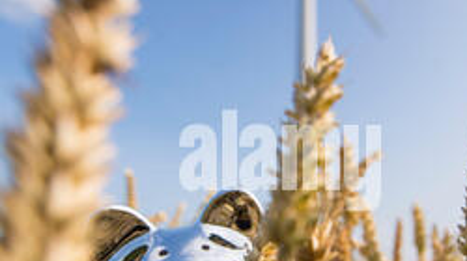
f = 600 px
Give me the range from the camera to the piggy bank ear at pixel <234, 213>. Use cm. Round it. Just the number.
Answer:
39
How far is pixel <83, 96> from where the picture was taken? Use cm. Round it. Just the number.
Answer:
14
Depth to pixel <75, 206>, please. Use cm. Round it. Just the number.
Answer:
14
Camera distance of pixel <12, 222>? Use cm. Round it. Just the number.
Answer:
14
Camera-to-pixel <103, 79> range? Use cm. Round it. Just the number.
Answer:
14
